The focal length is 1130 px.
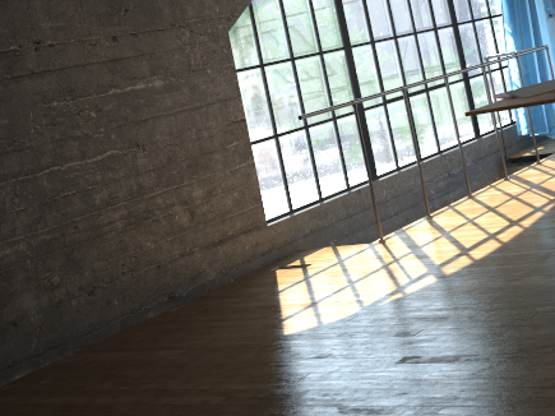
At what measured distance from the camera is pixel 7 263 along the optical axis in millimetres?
5403

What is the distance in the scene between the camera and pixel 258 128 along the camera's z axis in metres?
37.5

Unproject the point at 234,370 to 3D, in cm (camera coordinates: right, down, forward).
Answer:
(-16, 63, 466)

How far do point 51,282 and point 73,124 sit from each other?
0.77m

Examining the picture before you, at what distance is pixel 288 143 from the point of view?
1468 inches

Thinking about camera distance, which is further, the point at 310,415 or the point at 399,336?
the point at 399,336

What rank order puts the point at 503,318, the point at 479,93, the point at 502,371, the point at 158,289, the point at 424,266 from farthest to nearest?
the point at 479,93 → the point at 158,289 → the point at 424,266 → the point at 503,318 → the point at 502,371

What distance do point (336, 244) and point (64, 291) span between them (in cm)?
216

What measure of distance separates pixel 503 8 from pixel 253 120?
28005 millimetres

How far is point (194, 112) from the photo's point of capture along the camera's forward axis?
6399 mm

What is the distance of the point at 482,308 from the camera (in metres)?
4.68

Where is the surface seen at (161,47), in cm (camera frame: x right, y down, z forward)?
(-64, -87, 623)

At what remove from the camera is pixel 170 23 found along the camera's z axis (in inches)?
248

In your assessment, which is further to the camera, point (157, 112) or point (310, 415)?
point (157, 112)

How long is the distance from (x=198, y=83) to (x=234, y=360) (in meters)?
2.10

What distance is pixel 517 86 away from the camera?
9.25 metres

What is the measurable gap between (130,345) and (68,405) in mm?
813

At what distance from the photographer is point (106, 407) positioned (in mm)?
4582

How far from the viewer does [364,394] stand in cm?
396

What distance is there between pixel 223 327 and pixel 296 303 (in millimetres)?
377

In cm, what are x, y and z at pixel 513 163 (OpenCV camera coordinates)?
(193, -34, 921)

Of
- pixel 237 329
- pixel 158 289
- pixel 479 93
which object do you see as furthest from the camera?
pixel 479 93

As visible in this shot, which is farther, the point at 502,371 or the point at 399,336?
the point at 399,336
